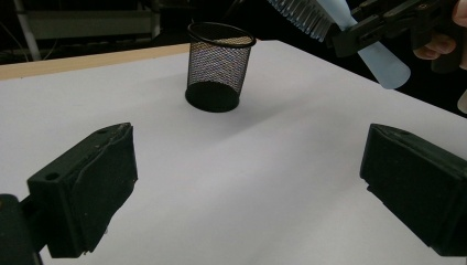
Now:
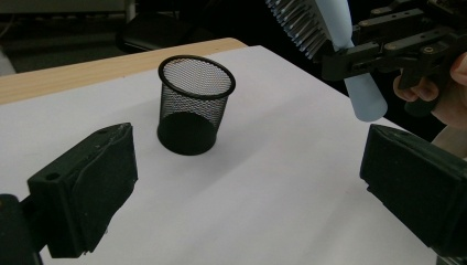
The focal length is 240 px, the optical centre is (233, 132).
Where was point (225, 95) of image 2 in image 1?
[247, 46]
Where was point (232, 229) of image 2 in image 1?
[257, 167]
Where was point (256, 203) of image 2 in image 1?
[279, 150]
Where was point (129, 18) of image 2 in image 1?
[154, 35]
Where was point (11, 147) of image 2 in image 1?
[62, 99]
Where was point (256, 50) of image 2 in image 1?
[273, 44]
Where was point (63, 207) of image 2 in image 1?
on the gripper
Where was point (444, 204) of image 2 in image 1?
on the gripper
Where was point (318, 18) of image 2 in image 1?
moved
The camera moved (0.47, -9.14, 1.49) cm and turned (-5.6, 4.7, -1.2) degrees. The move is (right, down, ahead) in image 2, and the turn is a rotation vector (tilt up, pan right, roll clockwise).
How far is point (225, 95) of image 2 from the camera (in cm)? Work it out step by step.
Match in image 1: (247, 46)
Lens distortion: small
Without the rotation = (247, 46) rotated by (5.6, -4.7, 1.2) degrees = (230, 19)
Parallax in y = 19 - 95 = -76 px
Pixels from centre = 19 - 132 = -113 px
Depth = (focal length × move down - pixels from centre × move ahead) / parallax = (240 × (-9.14) - (-113) × 1.49) / (-76) = (-2193.6 - (-168.37)) / (-76) = -2025.23 / (-76) = 26.6 cm
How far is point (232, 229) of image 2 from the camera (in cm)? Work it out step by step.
Match in image 1: (257, 167)
Lens distortion: small
Without the rotation = (257, 167) rotated by (5.6, -4.7, 1.2) degrees = (237, 143)
Parallax in y = 143 - 229 = -86 px
Pixels from centre = 143 - 132 = 11 px
Depth = (focal length × move down - pixels from centre × move ahead) / parallax = (240 × (-9.14) - 11 × 1.49) / (-86) = (-2193.6 - 16.39) / (-86) = -2209.99 / (-86) = 25.7 cm
